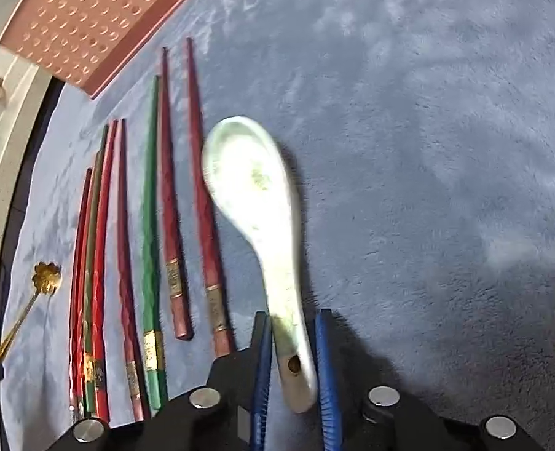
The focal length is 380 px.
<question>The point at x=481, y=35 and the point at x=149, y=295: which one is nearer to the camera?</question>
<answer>That would be the point at x=481, y=35.</answer>
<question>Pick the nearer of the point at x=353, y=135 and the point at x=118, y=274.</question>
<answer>The point at x=353, y=135 is nearer the lens.</answer>
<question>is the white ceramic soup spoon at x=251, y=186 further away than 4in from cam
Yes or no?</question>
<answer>Yes</answer>
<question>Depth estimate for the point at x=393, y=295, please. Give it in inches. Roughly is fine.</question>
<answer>I'd say 4in.</answer>
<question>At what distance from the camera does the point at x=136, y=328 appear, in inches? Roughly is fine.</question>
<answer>8in or so.</answer>
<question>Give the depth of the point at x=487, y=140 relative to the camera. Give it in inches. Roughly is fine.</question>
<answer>4in.</answer>
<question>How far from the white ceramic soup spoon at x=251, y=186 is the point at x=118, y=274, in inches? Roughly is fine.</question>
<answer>I get 4in.</answer>
